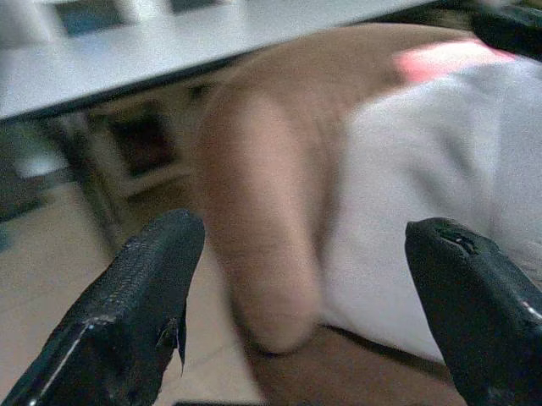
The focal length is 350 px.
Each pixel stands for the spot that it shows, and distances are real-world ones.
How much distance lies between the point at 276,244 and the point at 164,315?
374mm

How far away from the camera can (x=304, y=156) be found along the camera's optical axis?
590 mm

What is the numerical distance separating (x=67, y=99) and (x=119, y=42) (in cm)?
34.1

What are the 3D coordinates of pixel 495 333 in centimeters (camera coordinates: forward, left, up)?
(6.5, -4.1, -2.4)

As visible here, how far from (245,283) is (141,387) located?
1.226 feet

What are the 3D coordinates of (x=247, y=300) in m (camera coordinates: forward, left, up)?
(0.440, 0.035, -0.123)

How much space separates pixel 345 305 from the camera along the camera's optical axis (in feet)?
1.617

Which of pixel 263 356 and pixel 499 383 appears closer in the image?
pixel 499 383

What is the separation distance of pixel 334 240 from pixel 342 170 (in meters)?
0.113

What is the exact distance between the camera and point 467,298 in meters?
0.073

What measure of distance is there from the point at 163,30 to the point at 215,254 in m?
0.700

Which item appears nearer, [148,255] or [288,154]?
[148,255]

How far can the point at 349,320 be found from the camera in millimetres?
498

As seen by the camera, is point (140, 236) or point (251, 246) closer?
point (140, 236)

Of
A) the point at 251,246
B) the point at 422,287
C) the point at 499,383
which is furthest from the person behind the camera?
the point at 251,246

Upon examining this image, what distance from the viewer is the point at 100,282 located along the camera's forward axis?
0.215 ft

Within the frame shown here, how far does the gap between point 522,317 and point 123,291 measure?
0.234ft

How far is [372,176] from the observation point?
498 mm

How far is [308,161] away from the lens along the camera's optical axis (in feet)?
1.959

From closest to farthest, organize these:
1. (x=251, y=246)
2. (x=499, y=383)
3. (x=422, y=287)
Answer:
(x=499, y=383)
(x=422, y=287)
(x=251, y=246)

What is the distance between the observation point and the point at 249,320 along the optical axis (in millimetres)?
459

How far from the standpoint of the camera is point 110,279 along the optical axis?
0.214 ft

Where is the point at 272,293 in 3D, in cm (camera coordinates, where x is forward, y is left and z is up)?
(43.8, 0.4, -11.4)
